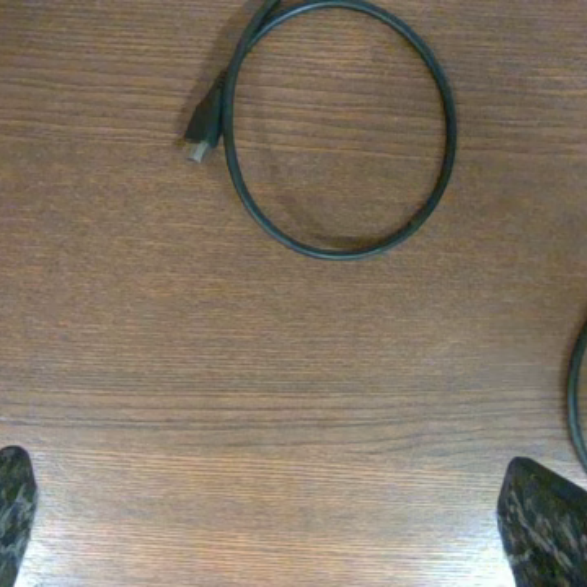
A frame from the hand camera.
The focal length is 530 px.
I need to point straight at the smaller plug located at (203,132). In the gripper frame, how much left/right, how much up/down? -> 1.6 in to the left; 0.9 in up
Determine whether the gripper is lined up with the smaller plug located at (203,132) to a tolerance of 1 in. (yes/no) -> No
